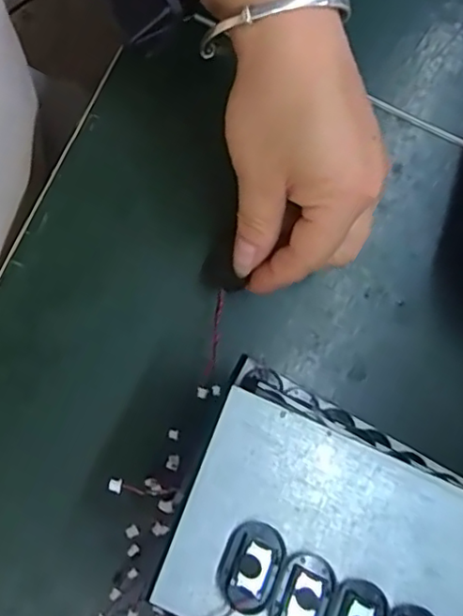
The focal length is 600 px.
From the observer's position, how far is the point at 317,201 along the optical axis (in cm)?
24.8

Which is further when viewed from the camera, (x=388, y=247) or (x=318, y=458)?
(x=388, y=247)

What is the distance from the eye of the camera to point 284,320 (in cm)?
31.8

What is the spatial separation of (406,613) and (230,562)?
0.063m

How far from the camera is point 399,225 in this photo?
1.066 feet

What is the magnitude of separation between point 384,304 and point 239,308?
7.5cm

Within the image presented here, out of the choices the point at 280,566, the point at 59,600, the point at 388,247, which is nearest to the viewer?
the point at 280,566

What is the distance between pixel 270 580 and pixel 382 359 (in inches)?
5.48

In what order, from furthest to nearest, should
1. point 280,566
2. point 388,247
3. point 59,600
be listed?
1. point 388,247
2. point 59,600
3. point 280,566

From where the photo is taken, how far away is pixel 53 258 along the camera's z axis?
300 mm

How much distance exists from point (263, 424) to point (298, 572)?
1.98 inches

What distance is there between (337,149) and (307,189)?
0.021 metres

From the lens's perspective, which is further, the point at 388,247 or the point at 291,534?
the point at 388,247

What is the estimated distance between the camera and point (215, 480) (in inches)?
8.99

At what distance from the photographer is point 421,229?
326 millimetres

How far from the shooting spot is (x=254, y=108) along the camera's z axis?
0.790ft

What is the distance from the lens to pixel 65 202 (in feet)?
0.992

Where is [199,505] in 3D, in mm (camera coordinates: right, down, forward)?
(-13, 70, 226)

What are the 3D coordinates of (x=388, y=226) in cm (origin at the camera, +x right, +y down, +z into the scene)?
(8.0, -4.4, 32.3)

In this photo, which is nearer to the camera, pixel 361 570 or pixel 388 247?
pixel 361 570

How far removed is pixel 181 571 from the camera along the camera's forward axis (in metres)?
0.220

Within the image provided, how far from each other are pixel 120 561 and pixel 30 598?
1.78 inches

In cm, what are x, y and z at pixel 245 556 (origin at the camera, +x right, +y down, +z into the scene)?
(0.3, 8.5, 22.3)
